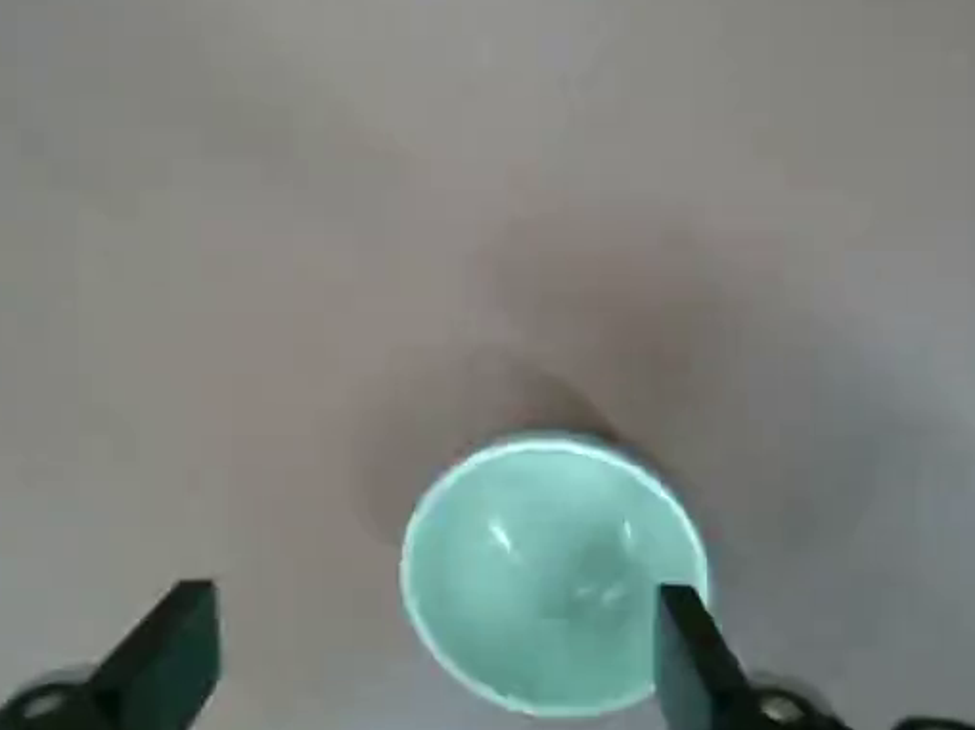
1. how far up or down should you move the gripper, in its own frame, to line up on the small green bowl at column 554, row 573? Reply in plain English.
The up/down offset of the small green bowl at column 554, row 573 from the tool axis, in the gripper's frame, is 77mm down.
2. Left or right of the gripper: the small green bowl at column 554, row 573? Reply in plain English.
To grasp the small green bowl at column 554, row 573, the jaws have to slide right.
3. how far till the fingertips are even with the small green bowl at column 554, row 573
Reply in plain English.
The approach-axis offset between the TCP and the small green bowl at column 554, row 573 is 186mm.
